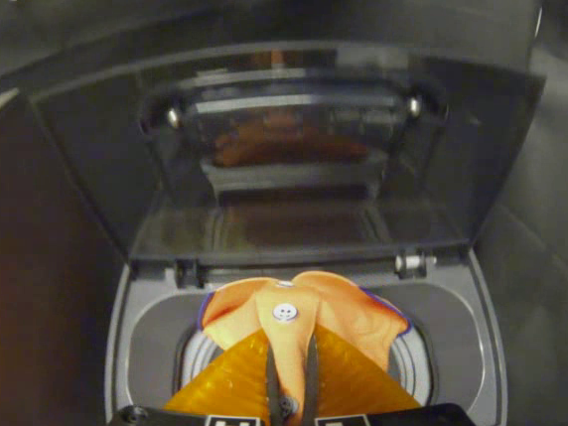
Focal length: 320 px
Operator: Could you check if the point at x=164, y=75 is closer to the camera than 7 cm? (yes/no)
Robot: No
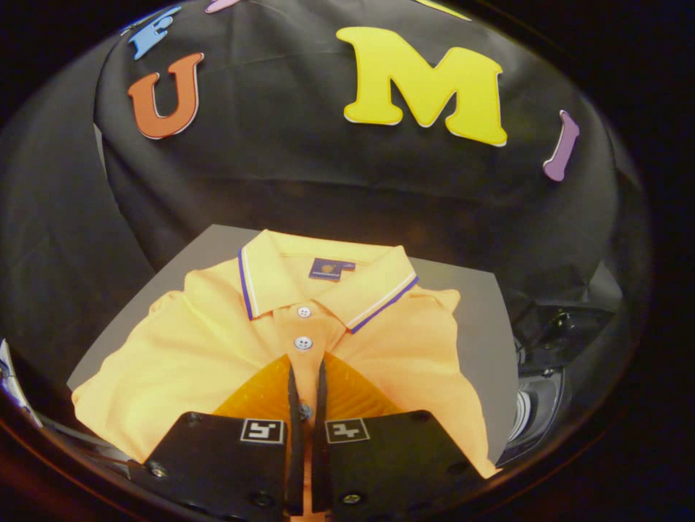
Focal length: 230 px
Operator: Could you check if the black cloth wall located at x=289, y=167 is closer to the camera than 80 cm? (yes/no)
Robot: Yes
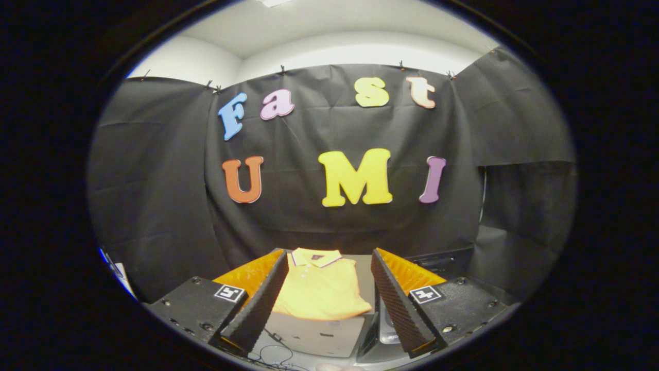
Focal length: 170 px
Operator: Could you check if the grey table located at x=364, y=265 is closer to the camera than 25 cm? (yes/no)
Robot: No
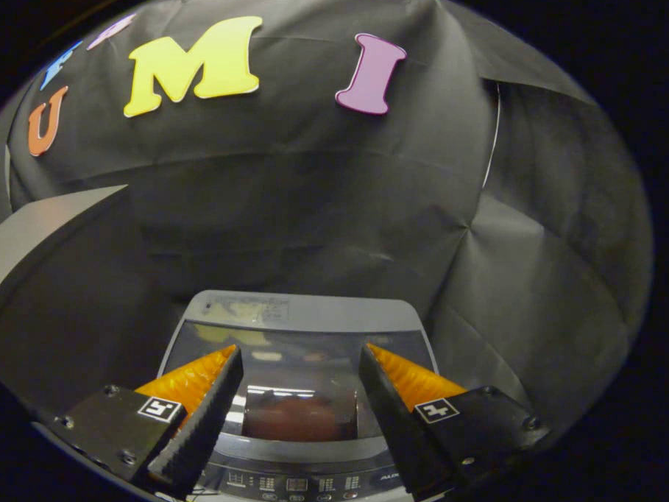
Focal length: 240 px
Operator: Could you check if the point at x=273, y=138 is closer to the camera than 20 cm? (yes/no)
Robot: No
